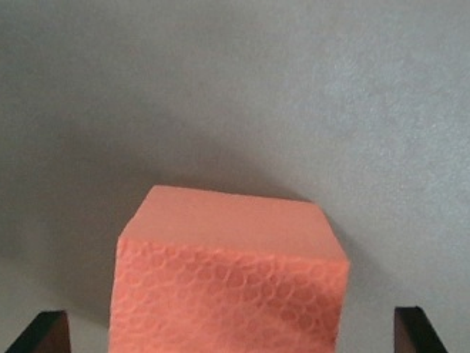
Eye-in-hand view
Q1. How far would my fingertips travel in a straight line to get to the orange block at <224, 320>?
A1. 2.5 cm

